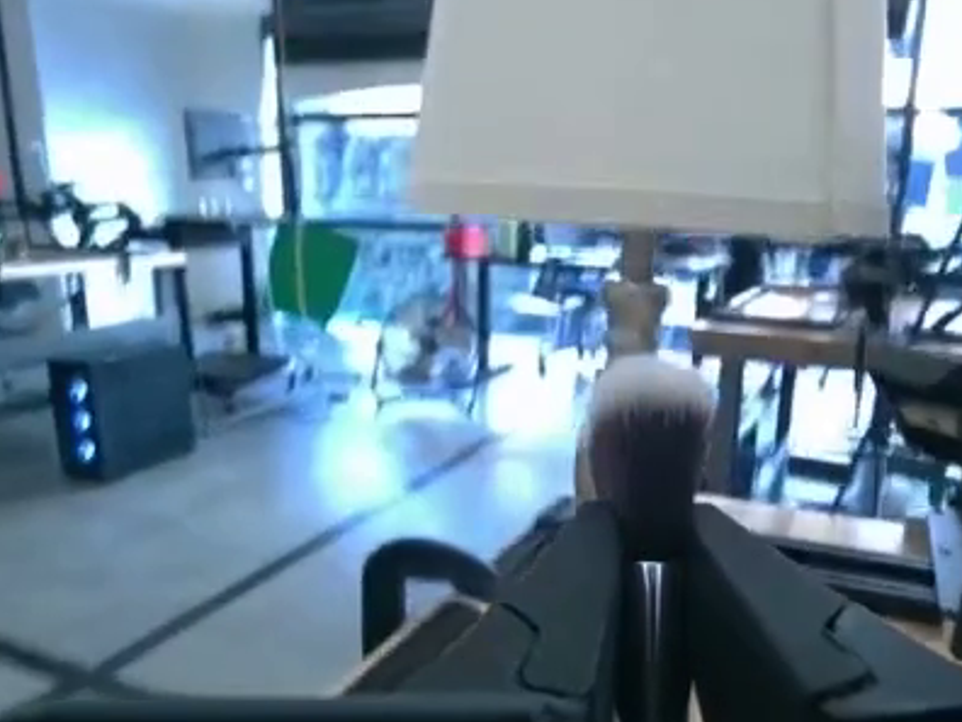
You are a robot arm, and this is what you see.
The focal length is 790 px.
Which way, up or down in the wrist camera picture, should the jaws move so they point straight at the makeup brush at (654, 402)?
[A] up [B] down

A

